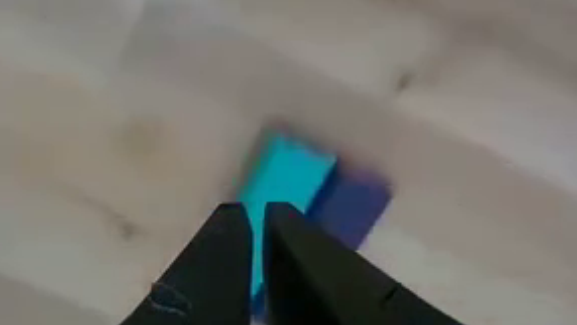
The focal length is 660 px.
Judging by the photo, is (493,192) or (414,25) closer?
(414,25)

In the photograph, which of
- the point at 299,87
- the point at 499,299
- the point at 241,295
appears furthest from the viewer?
the point at 499,299

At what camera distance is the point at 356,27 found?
229 mm

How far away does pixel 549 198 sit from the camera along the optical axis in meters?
0.268

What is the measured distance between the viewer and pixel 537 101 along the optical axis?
9.77 inches

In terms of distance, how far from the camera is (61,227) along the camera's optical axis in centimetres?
25.5

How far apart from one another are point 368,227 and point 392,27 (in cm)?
7.3

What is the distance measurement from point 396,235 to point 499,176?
45 millimetres

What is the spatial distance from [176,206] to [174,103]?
1.71 inches

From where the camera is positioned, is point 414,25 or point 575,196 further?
point 575,196

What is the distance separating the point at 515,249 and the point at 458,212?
3.0 centimetres

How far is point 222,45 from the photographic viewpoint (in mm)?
228

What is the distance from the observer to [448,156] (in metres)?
0.256

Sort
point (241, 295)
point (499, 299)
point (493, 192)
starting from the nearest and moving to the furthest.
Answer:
point (241, 295)
point (493, 192)
point (499, 299)

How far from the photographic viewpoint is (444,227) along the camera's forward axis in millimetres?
270

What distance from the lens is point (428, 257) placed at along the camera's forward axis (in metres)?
0.276

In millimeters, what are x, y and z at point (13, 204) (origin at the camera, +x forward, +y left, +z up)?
(249, 109, -17)

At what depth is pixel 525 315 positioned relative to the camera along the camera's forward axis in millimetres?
294

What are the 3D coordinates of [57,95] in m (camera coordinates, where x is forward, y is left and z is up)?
(0.230, 0.084, 0.024)

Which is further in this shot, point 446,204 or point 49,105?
point 446,204

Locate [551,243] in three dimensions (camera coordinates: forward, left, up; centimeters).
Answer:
(27.8, -10.3, -3.2)

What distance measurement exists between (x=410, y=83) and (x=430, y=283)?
89 mm

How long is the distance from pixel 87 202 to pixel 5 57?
6.5 cm
